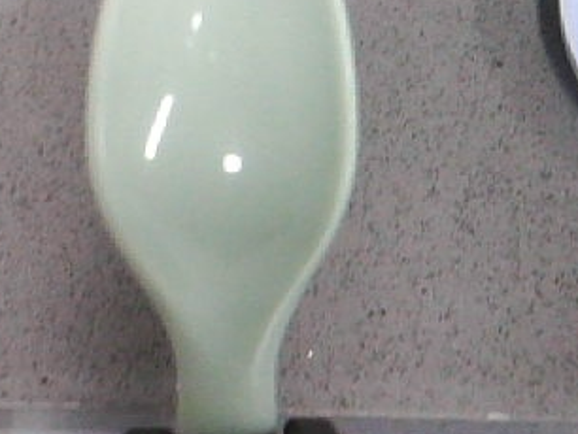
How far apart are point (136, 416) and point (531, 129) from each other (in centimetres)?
24.6

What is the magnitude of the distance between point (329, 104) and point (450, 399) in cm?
30.7

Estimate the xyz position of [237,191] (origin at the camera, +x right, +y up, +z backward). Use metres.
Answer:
(-0.007, 0.004, -0.130)

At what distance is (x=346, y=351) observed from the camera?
42.1cm

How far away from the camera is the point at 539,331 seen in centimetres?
43.6

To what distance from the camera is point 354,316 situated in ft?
1.410

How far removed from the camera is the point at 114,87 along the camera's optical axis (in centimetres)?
13.2

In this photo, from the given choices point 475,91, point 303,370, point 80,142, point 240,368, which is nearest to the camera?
point 240,368

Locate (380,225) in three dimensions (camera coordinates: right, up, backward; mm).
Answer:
(44, -4, -453)

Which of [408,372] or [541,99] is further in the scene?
[541,99]

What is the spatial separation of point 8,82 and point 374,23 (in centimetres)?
19.7

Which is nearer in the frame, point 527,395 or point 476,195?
point 527,395

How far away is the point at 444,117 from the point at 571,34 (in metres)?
0.073

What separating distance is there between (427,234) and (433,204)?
17 millimetres

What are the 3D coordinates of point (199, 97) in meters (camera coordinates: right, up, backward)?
(-0.013, 0.017, -0.133)

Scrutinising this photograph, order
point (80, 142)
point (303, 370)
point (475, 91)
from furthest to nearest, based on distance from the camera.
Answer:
point (475, 91)
point (80, 142)
point (303, 370)

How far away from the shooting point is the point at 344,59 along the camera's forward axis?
0.136m

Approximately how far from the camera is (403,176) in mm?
467

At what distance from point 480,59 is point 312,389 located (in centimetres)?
20.6

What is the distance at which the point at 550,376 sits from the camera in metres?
0.427

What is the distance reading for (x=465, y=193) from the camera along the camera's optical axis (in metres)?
0.466

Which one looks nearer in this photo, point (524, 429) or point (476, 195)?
point (524, 429)

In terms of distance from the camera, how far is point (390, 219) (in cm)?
45.5
